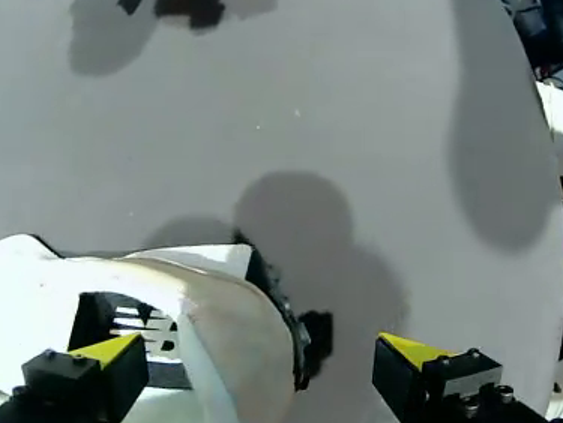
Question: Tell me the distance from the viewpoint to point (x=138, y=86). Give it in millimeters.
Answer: ~191 mm

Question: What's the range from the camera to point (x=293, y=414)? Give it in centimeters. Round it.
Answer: ~18 cm

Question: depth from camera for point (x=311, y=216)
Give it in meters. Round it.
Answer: ~0.19 m

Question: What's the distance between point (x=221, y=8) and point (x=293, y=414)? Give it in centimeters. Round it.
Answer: ~29 cm

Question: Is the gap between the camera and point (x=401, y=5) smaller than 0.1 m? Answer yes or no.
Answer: no

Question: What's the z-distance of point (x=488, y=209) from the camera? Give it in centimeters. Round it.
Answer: ~20 cm

